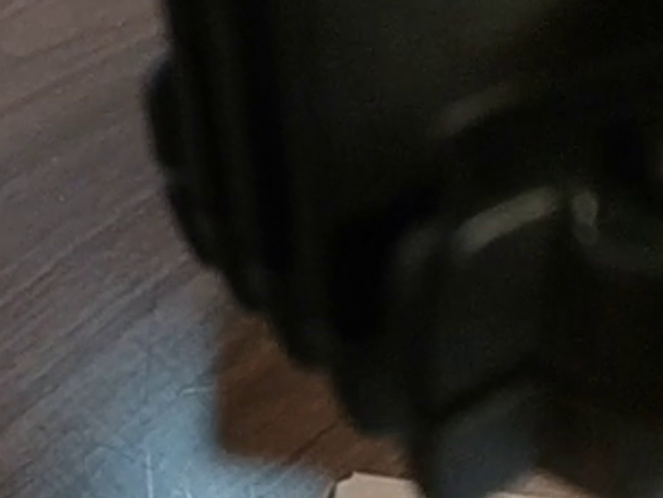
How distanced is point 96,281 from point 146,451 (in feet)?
0.214

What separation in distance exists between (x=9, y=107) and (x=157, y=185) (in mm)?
76

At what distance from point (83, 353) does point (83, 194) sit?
0.216 feet

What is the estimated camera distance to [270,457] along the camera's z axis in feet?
0.770

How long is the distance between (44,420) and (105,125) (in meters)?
0.125

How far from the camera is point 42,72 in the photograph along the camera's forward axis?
0.972 ft

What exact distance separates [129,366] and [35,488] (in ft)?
0.172

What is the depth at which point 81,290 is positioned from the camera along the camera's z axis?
0.250 meters

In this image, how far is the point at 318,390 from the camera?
0.250 m

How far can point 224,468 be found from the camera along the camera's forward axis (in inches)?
9.03

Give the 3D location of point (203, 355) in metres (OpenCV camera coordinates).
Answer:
(-0.044, 0.036, 0.248)

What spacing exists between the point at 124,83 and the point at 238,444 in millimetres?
163

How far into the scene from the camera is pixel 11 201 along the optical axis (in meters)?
0.262

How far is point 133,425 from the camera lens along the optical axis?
23.0 centimetres

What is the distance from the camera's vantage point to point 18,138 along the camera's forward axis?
10.91 inches

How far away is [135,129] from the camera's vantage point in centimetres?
29.0

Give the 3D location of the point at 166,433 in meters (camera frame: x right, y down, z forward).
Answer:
(-0.055, 0.060, 0.231)

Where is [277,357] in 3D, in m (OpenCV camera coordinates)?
(-0.019, 0.038, 0.253)
